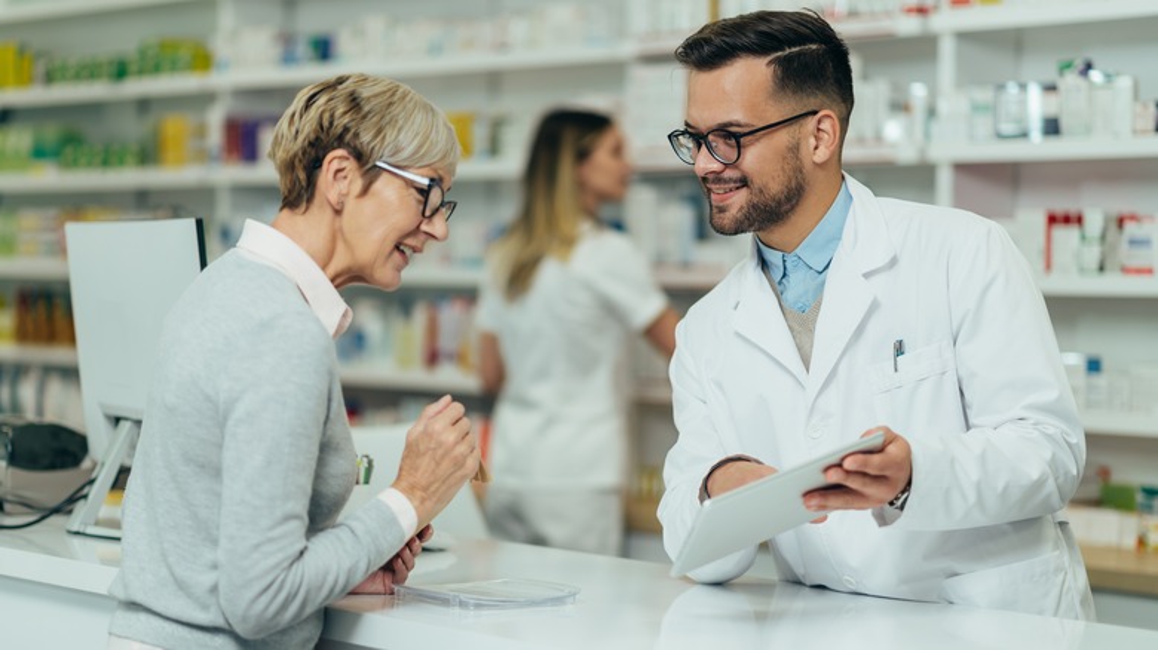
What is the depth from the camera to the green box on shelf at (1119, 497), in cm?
392.8
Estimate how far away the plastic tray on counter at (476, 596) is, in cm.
201.0
